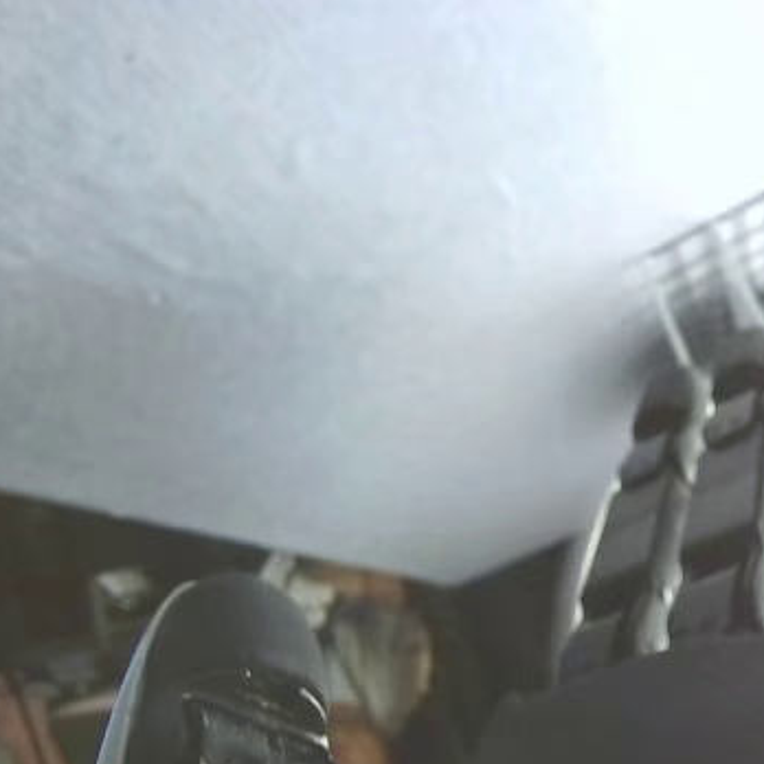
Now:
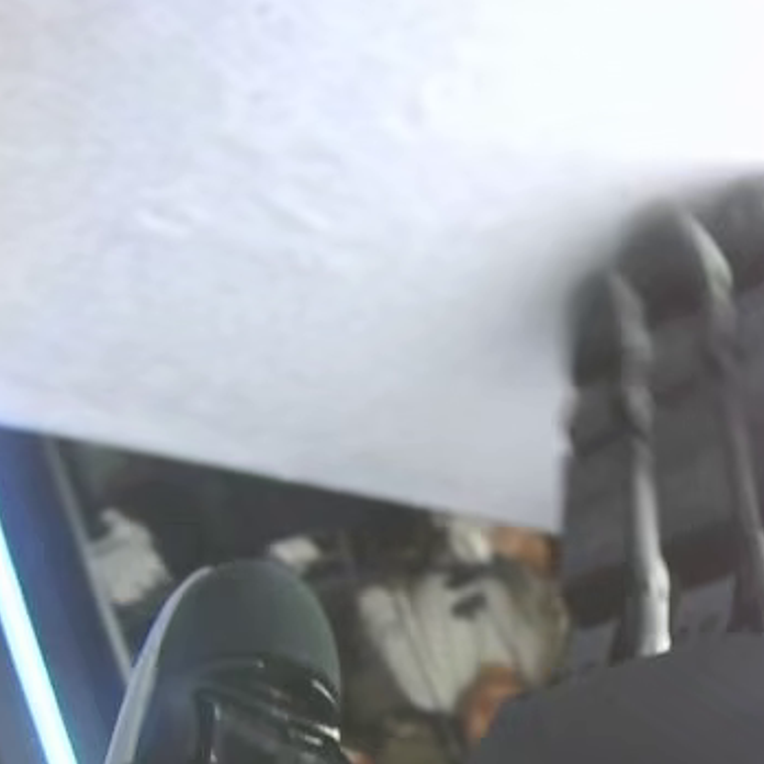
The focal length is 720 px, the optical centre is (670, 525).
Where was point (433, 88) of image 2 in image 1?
[306, 148]
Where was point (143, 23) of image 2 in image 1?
out of view
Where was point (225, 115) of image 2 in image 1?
[73, 151]
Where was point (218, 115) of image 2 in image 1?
[66, 150]
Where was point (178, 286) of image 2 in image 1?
[5, 313]
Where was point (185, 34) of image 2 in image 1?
[35, 70]
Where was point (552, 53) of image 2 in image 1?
[433, 129]
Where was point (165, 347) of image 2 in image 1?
out of view
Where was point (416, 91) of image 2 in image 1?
[287, 148]
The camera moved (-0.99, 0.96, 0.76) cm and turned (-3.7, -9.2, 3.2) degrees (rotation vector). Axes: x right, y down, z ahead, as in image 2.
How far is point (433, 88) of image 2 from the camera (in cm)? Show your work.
Match in image 1: (306, 148)
Lens distortion: small
Corrected for the turn = (306, 148) rotated by (3.7, 9.2, -3.2) degrees = (411, 132)
Parallax in y = 132 - 88 = 44 px
Pixels from centre = 132 - 525 = -393 px
Depth = (focal length · move down - pixels from centre · move ahead) / parallax = (720 · 0.96 - (-393) · 0.76) / 44 = (691.2 - (-298.68)) / 44 = 989.88 / 44 = 22.5 cm
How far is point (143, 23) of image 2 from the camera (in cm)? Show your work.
Match in image 1: out of view, so can't triangulate
Depth ≈ 17.3 cm
